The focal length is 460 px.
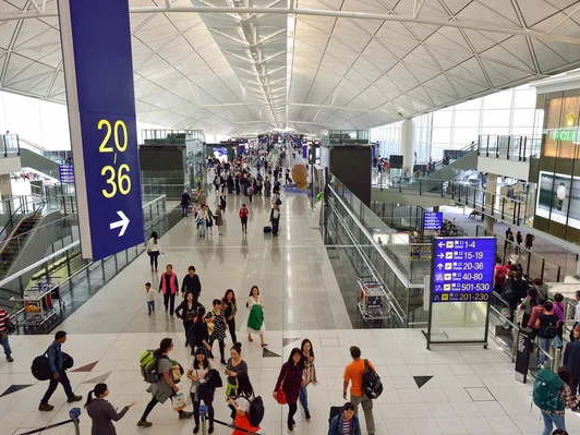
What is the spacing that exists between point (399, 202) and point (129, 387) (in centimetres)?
2625

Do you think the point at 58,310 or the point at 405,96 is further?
the point at 405,96

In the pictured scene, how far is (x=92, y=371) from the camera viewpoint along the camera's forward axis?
8.33 meters

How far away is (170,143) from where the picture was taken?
31.9m

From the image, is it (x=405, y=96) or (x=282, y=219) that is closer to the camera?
(x=282, y=219)

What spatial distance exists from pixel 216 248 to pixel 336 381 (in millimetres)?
10730

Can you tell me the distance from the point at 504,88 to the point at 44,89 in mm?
30889

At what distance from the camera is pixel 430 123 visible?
48373 mm

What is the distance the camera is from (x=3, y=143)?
75.2 feet

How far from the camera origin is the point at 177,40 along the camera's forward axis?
32826mm

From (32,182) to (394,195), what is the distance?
22602mm

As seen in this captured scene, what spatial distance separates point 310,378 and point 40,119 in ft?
155

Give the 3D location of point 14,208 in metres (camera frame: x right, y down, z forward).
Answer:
(-10.90, -0.35, 18.61)

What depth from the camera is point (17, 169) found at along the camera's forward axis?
23847 mm

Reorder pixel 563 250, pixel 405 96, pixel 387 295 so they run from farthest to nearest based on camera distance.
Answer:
pixel 405 96 > pixel 563 250 > pixel 387 295

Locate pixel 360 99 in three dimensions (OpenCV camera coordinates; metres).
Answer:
(7.92, -13.24, 51.59)

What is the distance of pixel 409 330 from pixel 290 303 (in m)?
3.19

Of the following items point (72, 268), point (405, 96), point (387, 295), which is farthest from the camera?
point (405, 96)

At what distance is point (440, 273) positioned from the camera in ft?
28.8

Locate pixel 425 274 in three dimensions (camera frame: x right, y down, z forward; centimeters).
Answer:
(309, 129, 1038)

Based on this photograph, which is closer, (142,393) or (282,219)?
(142,393)

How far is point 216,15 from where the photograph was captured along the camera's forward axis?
79.4 ft

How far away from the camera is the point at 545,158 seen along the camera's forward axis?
17.4 m
